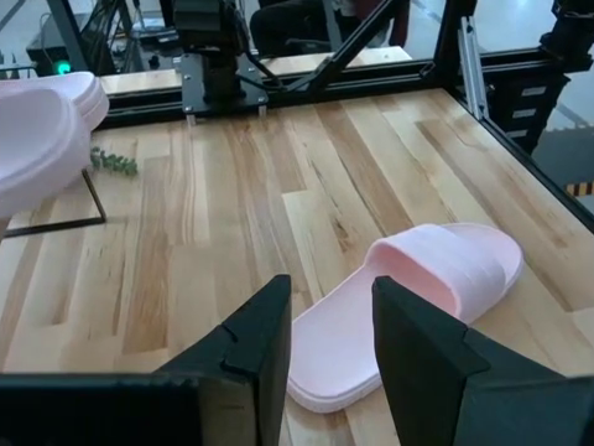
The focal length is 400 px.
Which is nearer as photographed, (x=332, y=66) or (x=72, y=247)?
(x=72, y=247)

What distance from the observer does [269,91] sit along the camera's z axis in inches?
24.50

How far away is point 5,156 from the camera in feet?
0.764

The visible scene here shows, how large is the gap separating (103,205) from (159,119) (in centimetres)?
18.8

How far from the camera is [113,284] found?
39.3 centimetres

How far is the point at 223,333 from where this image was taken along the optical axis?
2.79 inches

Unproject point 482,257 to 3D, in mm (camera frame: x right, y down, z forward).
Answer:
(158, 29, 339)

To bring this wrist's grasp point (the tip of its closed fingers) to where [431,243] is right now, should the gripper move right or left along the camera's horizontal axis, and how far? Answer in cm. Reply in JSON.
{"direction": "right", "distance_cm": 10.5}

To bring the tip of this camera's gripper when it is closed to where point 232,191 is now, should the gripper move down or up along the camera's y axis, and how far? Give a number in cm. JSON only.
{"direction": "up", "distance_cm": 5.8}

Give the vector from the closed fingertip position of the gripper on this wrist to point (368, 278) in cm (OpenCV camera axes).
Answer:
(5.3, 2.9, 24.9)

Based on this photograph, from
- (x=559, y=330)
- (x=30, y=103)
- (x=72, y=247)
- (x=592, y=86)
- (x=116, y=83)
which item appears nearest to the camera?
(x=30, y=103)

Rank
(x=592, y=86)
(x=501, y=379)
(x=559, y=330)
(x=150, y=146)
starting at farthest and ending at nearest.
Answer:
(x=592, y=86)
(x=150, y=146)
(x=559, y=330)
(x=501, y=379)

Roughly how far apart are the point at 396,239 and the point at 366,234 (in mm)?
90

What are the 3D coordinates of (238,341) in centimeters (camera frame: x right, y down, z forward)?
(-1.0, 2.0, 6.8)

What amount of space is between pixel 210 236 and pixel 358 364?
0.715ft

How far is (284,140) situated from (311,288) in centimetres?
25.8

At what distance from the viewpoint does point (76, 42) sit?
145.9cm

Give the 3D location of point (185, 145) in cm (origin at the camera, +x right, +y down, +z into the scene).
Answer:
(-15.7, -10.9, 56.6)

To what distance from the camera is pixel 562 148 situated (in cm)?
208.3

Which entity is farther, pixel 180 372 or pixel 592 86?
pixel 592 86

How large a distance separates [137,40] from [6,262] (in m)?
2.487

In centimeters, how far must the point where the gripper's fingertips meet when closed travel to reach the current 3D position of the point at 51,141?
20.9

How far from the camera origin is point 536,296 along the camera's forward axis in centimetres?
37.4

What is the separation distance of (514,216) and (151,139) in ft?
1.595

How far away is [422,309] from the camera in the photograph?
8.2cm

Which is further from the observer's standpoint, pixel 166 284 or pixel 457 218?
pixel 457 218

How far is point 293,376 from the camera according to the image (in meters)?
0.289
